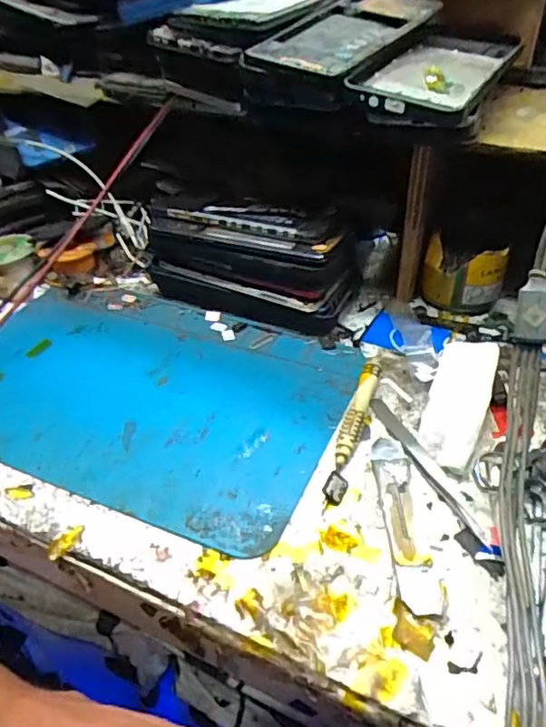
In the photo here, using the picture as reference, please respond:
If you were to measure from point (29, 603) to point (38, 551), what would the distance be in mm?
93

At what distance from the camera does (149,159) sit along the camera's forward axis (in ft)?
1.84

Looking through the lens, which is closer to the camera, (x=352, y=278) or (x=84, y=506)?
(x=84, y=506)

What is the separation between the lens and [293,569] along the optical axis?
0.31m

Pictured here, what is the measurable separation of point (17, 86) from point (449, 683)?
0.63 meters

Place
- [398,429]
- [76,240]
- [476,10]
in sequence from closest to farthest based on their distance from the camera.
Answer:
[398,429] → [476,10] → [76,240]

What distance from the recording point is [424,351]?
1.441 ft

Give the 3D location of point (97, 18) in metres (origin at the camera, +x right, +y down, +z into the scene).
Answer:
(-0.161, -0.316, 0.532)

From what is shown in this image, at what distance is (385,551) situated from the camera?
314 millimetres

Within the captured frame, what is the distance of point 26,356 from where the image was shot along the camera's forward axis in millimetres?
459

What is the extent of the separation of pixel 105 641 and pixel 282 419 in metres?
0.18

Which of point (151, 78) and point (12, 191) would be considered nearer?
point (151, 78)

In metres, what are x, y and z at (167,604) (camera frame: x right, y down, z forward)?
(-0.054, 0.124, 0.299)

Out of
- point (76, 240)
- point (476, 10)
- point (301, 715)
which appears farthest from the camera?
point (76, 240)

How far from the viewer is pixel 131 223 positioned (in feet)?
1.97

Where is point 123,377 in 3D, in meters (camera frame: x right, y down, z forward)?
(-0.112, 0.011, 0.438)

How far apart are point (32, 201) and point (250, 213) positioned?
0.26 m

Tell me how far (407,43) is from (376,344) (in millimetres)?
222

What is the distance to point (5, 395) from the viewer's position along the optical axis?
0.42 meters

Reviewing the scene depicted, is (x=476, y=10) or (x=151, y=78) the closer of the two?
(x=476, y=10)

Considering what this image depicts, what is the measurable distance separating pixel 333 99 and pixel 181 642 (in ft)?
1.11

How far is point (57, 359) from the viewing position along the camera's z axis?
461 mm

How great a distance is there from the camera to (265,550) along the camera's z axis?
1.040 ft
